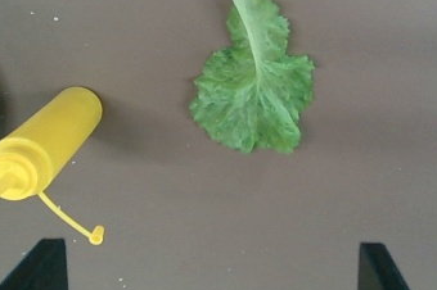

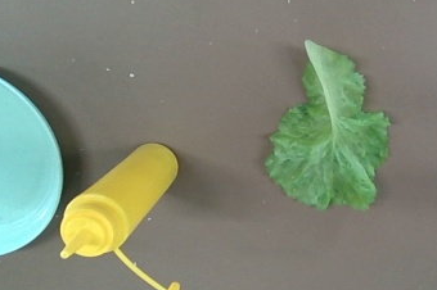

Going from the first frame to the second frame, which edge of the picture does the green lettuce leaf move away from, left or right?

left

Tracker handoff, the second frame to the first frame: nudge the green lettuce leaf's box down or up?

up

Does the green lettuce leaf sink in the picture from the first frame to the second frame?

yes

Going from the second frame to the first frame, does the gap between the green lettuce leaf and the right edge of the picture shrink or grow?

grow

